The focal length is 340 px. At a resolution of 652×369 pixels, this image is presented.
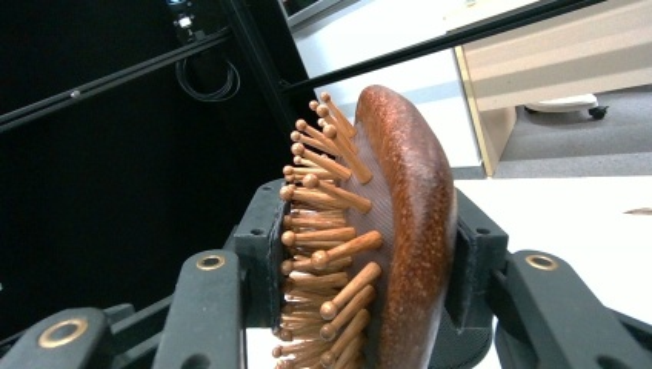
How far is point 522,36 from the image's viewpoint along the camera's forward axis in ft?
3.807

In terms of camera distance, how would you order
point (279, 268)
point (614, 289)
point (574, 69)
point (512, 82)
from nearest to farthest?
point (279, 268) → point (614, 289) → point (574, 69) → point (512, 82)

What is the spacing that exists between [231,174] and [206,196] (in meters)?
0.152

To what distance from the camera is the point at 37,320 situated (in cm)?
101.3

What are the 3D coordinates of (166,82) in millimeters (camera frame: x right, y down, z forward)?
(-639, -411, 1342)

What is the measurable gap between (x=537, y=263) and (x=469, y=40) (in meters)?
1.058

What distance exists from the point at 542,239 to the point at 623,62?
3.719ft

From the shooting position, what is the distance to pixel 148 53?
127.1 cm

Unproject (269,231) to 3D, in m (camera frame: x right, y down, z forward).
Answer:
(-0.014, 0.012, 0.082)

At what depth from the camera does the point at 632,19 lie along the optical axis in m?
0.994

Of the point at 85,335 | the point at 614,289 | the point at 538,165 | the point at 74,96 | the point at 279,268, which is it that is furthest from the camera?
the point at 538,165

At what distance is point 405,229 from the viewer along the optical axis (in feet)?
0.228

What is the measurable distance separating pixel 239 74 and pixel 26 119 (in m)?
0.792

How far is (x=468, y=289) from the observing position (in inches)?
3.18

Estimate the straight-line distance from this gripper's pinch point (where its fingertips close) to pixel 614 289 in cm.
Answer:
27.6

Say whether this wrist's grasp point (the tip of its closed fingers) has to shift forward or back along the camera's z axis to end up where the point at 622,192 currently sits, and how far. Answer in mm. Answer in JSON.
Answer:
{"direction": "forward", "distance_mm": 253}

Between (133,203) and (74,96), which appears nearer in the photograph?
(74,96)

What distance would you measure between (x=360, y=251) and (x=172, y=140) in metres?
1.432

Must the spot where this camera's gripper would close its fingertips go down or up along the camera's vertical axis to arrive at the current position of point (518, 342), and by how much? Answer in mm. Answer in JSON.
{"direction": "down", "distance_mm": 27}

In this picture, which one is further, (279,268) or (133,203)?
(133,203)

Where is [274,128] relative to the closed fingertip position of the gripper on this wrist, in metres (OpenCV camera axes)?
(-0.260, -0.282, 1.543)

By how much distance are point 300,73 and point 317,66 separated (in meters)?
0.197

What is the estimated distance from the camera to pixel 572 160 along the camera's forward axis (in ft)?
4.590

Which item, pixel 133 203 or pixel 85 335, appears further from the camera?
pixel 133 203

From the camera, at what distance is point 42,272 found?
1022 millimetres

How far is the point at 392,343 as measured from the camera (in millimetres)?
71

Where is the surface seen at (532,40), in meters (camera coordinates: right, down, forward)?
(0.721, -0.499, 1.153)
